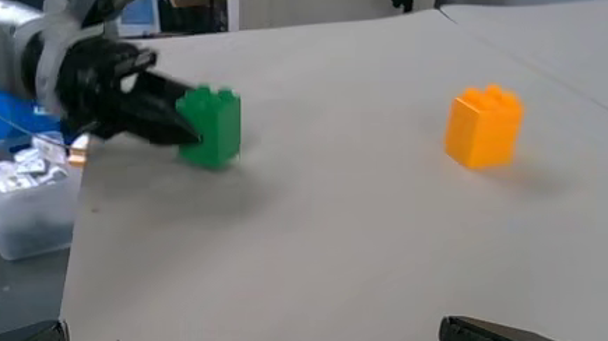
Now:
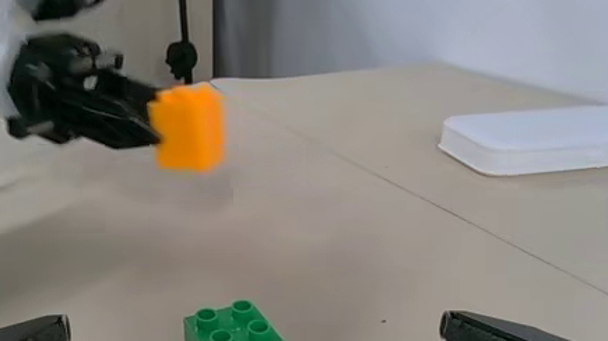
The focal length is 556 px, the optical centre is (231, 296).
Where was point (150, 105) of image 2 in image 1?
moved
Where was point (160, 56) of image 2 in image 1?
out of view
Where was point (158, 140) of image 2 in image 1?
moved
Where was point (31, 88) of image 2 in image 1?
moved
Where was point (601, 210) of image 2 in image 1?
out of view
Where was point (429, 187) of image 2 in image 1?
out of view
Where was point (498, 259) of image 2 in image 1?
out of view
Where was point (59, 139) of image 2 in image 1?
moved
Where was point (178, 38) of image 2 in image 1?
out of view
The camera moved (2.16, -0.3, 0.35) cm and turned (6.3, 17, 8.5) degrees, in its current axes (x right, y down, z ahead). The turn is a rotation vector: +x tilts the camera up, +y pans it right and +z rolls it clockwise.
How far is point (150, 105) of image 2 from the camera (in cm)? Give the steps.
In image 1: it moved, so can't triangulate
Depth ≈ 30.4 cm
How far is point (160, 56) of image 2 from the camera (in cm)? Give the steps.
In image 1: out of view, so can't triangulate
Depth ≈ 105.9 cm
